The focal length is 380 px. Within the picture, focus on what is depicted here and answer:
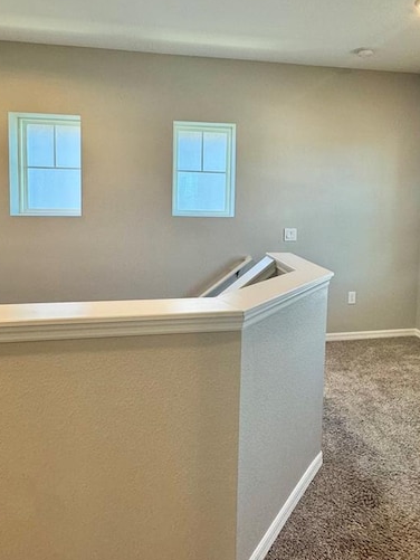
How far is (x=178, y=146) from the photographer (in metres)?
3.35

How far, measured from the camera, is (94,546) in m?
1.39

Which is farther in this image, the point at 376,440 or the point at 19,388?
the point at 376,440

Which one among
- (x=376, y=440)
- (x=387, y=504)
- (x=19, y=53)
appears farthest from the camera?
(x=19, y=53)

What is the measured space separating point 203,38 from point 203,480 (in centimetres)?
286

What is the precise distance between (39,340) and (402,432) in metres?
2.19

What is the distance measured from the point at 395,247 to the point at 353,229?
19.5 inches

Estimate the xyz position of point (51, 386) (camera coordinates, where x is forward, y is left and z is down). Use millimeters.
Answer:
(1217, 456, 293)

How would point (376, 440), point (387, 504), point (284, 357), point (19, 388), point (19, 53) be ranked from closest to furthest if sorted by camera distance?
point (19, 388), point (284, 357), point (387, 504), point (376, 440), point (19, 53)

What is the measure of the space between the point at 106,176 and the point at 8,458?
2493 millimetres

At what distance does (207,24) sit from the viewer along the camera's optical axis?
8.06ft

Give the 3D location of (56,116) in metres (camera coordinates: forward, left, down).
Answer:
(3.16, 1.30, -1.40)

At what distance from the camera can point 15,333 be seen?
1.14 metres

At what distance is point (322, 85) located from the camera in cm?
332

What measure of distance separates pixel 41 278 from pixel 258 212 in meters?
1.98

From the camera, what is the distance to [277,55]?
304cm

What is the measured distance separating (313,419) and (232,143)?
2.40 metres

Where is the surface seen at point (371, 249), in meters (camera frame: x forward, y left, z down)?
(3.71, -1.60, -0.32)

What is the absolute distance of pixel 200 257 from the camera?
3534mm

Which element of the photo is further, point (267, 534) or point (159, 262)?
point (159, 262)

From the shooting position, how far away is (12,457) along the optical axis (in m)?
1.26

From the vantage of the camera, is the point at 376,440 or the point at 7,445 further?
the point at 376,440

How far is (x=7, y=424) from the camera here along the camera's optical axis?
1228 mm
